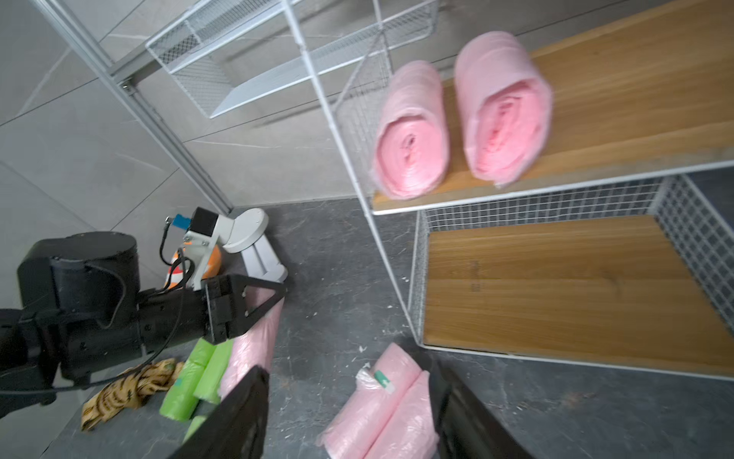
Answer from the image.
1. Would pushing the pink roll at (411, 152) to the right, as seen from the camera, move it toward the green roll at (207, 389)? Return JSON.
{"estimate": "no"}
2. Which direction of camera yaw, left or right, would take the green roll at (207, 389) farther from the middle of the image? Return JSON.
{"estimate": "right"}
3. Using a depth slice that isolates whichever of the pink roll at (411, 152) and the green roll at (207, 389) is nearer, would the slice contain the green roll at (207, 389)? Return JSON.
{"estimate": "no"}
